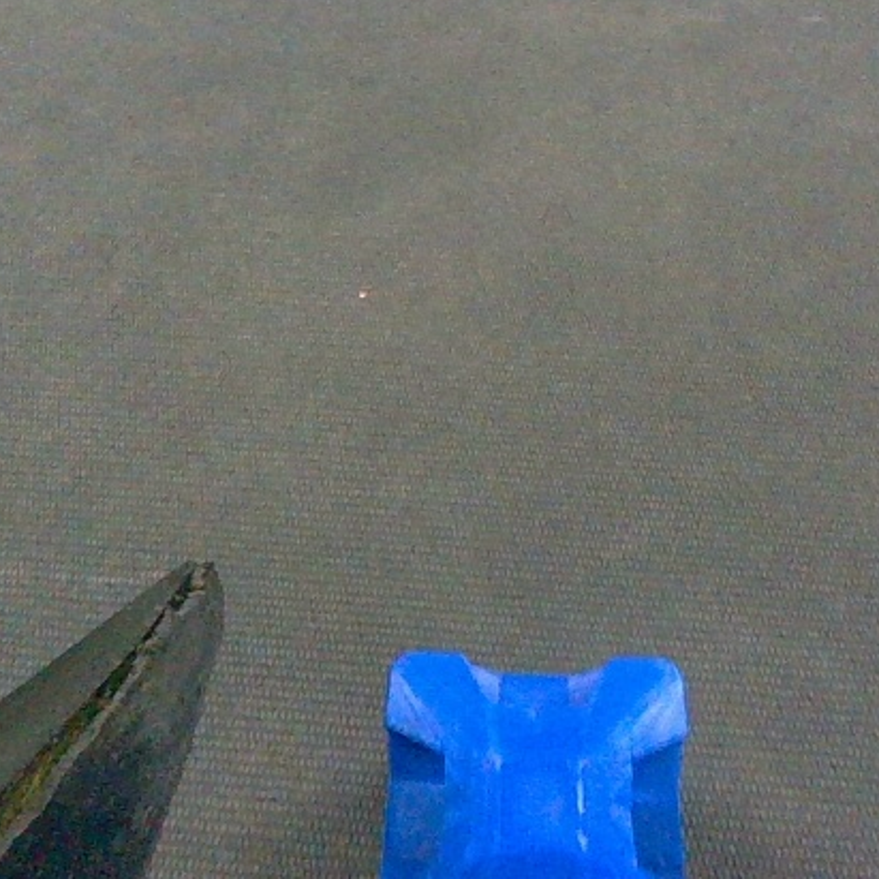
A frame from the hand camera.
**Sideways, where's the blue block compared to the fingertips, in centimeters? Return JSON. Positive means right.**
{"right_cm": -0.5}

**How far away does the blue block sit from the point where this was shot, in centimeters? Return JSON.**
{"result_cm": 11.3}

